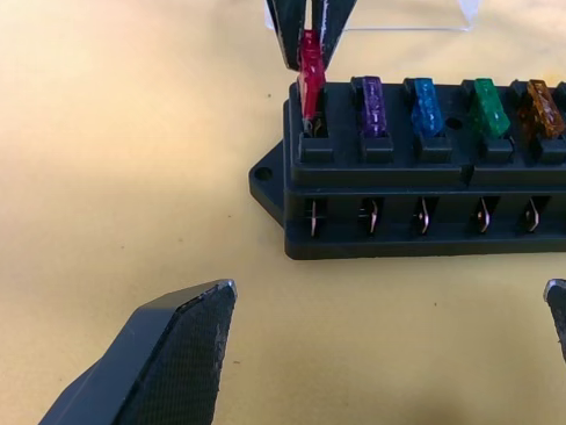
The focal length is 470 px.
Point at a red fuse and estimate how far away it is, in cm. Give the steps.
Pixel: (310, 53)
Opposite edges: (311, 30), (311, 132)
Apparent size = 132 - 30 = 102 px
Actual size ≈ 2.7 cm
Depth = focal length × actual size / apparent size = 470 × 2.7 / 102 = 12.4 cm
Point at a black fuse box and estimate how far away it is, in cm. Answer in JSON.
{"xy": [459, 191], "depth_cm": 13.6}
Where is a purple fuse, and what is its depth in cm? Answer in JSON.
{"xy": [372, 112], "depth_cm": 13.0}
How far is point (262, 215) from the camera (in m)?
0.152
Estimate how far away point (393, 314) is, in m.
0.135
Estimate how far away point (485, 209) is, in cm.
14.3
